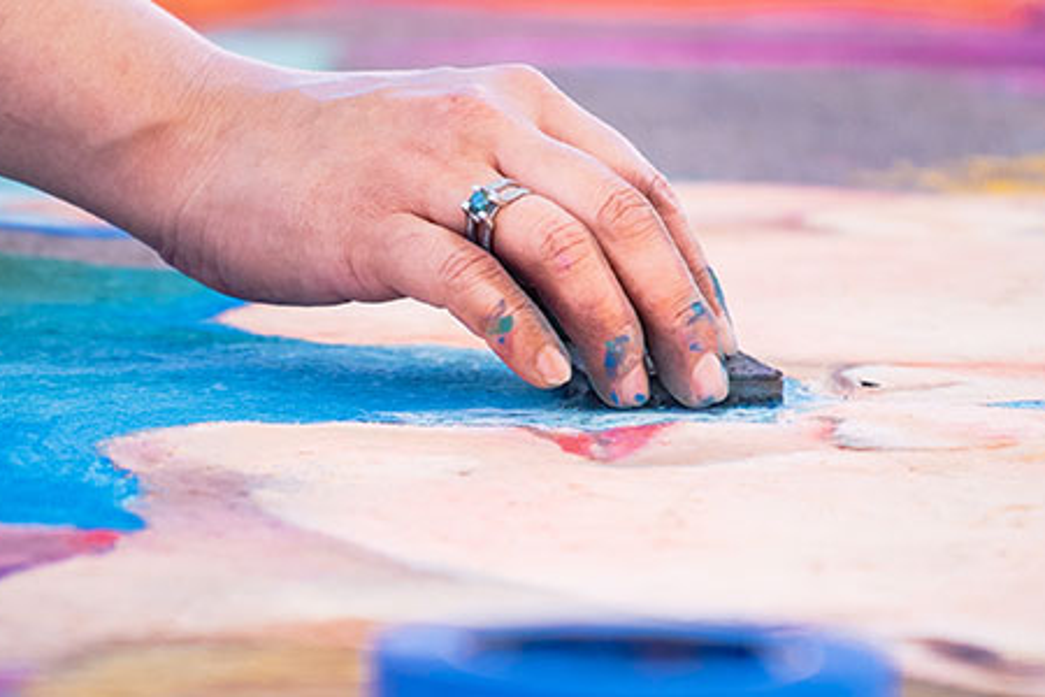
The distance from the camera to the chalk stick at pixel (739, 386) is 1183 mm.
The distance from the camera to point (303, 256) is 1193 mm.
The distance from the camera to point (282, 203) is 1195 mm.
